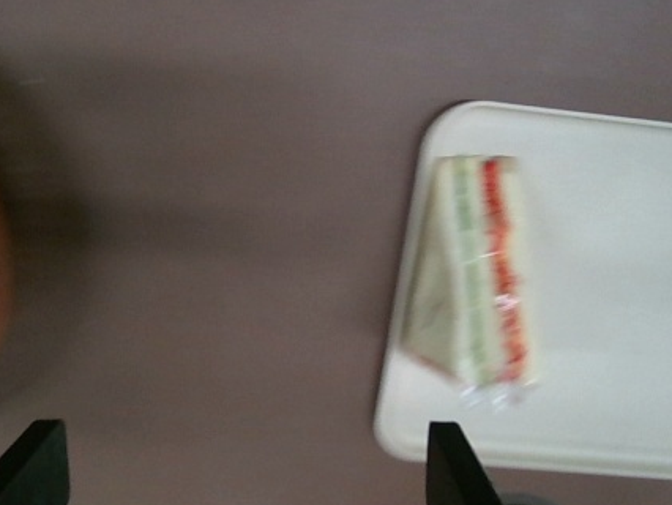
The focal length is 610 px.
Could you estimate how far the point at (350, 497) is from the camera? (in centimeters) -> 49.0cm.
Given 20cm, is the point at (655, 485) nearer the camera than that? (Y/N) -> N.
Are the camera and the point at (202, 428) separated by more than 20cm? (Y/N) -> Y.
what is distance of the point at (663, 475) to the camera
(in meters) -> 0.498m.
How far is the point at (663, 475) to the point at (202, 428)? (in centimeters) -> 36.0cm.
